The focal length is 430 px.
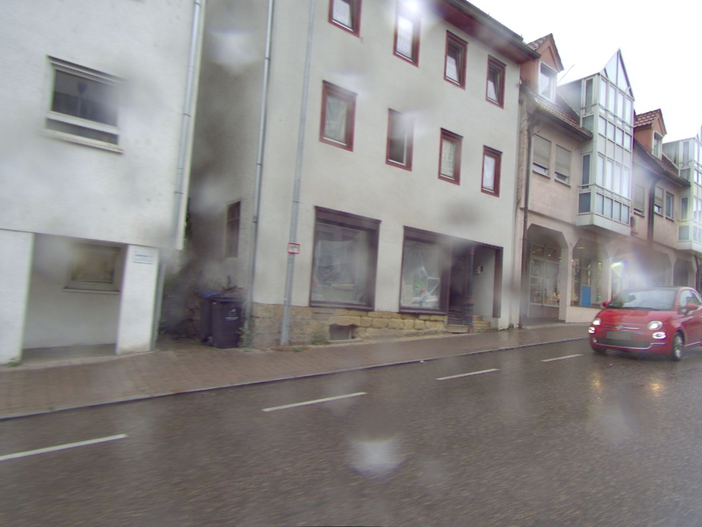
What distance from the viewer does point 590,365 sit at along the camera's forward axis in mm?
9553

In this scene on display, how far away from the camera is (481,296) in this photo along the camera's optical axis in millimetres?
14006

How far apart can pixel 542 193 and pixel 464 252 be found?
4402 mm

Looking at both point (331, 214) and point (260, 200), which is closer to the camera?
point (260, 200)

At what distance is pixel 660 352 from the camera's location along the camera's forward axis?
357 inches

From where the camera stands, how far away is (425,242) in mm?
12989

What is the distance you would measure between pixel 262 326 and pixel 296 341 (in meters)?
0.81

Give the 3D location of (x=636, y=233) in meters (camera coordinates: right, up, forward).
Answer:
(12.90, 1.30, 19.71)

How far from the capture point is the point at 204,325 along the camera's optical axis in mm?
9227

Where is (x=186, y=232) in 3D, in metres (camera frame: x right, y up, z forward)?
(-4.98, 0.91, 12.96)

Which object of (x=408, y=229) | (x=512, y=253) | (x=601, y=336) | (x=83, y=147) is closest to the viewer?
(x=83, y=147)

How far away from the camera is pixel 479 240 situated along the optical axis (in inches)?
517

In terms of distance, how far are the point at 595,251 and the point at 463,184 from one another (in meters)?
12.0

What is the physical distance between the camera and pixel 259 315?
29.1 feet

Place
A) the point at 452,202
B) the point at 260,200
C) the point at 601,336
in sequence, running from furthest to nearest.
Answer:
the point at 452,202
the point at 601,336
the point at 260,200

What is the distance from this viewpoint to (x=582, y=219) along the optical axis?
15974 mm

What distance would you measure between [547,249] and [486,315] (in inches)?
407

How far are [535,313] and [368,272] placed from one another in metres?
11.3

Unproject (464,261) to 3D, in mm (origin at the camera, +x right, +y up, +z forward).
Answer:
(3431, 61, 13106)

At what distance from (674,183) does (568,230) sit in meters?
10.7

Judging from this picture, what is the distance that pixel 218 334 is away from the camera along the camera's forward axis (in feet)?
28.5

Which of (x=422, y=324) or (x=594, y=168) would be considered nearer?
(x=422, y=324)
